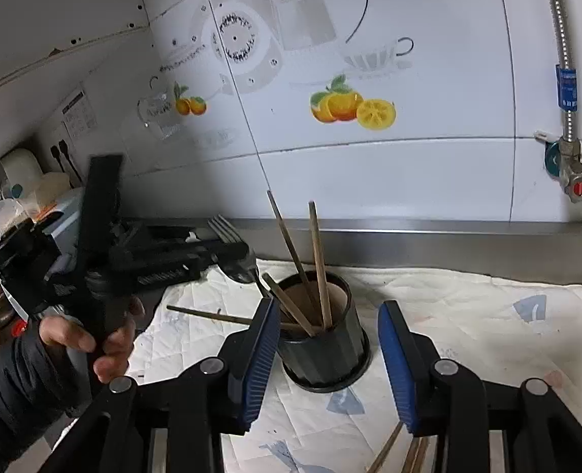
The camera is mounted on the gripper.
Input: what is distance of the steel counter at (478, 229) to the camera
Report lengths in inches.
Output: about 12.8 inches
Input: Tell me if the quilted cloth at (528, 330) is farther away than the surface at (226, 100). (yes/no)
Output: no
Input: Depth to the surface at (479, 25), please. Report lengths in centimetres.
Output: about 20.7 centimetres
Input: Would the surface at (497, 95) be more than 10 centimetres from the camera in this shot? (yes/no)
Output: yes
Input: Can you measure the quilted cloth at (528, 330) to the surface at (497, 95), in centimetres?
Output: about 28.4 centimetres
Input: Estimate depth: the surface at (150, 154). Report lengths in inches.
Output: about 21.2 inches
